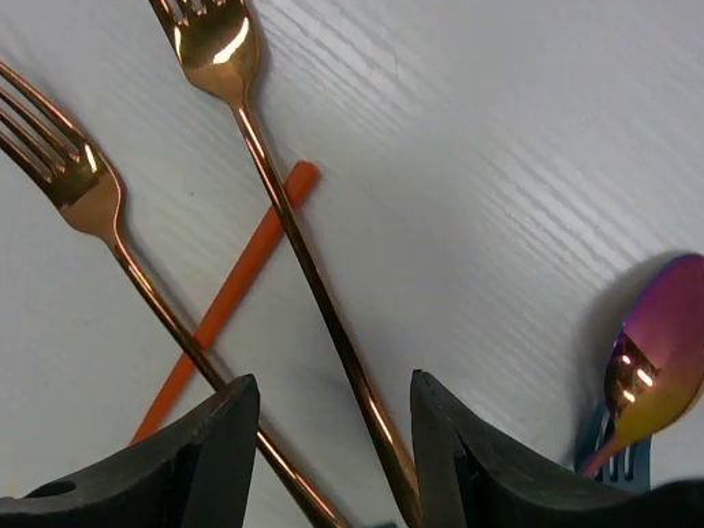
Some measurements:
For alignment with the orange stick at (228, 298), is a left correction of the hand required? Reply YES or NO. YES
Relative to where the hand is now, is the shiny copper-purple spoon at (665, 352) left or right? right
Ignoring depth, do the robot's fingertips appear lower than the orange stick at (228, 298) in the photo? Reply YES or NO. YES
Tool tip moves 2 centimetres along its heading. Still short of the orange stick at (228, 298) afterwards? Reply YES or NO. YES
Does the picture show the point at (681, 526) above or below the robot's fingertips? below
